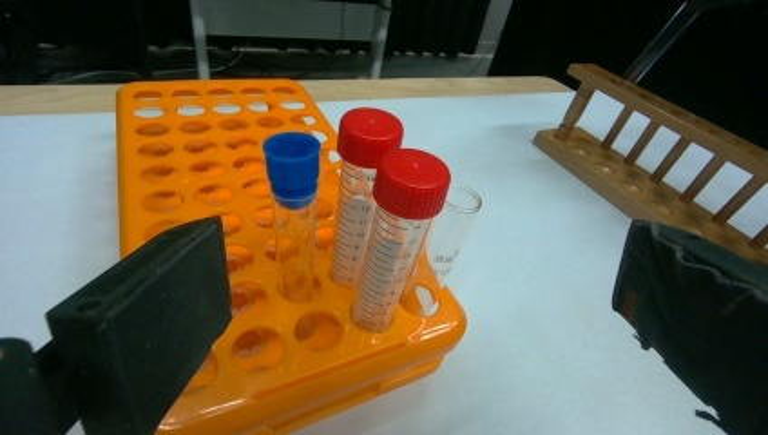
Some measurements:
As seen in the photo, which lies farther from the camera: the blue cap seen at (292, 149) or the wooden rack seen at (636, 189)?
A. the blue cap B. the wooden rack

B.

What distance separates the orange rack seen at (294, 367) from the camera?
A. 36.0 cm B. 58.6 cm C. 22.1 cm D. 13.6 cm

D.

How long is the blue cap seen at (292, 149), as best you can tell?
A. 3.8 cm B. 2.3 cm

B.

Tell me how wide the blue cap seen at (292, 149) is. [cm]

1.5 cm

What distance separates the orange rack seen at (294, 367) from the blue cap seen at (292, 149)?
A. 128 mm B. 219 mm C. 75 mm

C.

